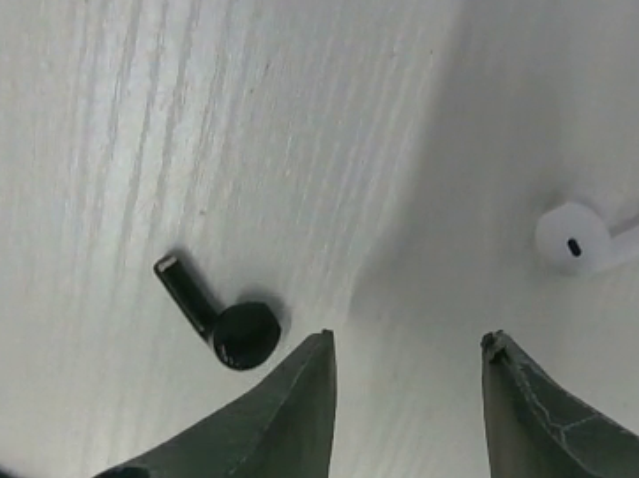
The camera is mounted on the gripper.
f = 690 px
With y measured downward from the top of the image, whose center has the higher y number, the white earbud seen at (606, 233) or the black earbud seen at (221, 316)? the black earbud
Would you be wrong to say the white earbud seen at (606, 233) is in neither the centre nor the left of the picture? no
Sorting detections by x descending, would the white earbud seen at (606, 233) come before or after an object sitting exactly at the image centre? before
